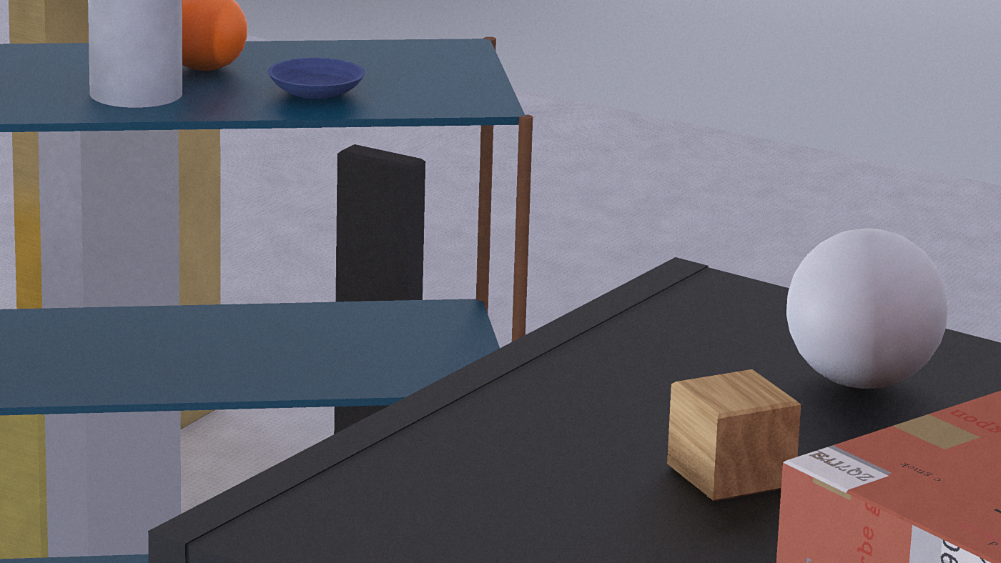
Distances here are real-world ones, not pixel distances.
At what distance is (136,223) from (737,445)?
259.1cm

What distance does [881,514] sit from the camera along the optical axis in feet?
2.947

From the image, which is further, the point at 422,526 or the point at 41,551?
the point at 41,551

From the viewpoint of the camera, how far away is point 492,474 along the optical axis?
1053 millimetres

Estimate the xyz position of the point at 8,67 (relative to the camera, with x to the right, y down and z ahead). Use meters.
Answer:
(-0.417, -0.182, 2.701)

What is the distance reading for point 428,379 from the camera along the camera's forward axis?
2728 millimetres

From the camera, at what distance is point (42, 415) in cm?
380.9

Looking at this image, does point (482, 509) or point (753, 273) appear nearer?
point (482, 509)

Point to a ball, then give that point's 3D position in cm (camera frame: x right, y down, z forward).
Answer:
[866, 309], at (12.6, 0.9, 109.9)

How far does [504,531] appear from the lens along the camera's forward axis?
3.322ft

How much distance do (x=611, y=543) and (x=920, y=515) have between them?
141 millimetres

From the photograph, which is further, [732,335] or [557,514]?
[732,335]

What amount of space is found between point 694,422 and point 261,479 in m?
0.143

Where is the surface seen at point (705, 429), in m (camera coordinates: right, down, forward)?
(0.067, 0.048, 1.035)

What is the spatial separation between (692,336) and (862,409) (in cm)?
8.5

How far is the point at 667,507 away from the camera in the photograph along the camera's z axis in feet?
3.390

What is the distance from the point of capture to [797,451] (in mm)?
1045

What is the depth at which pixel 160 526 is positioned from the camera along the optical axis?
3.306 feet
